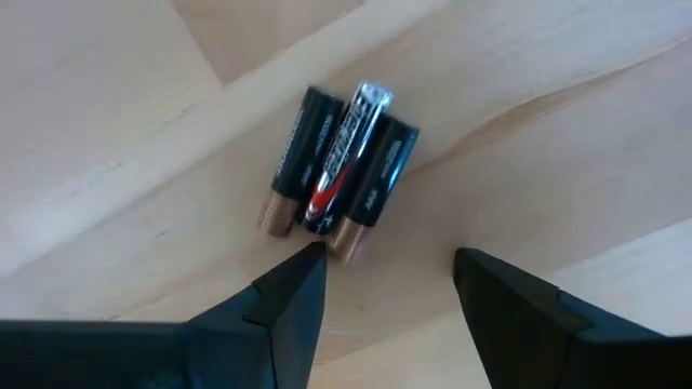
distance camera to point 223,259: 11.1 cm
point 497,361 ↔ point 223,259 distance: 8.2 cm
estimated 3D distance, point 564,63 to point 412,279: 7.3 cm
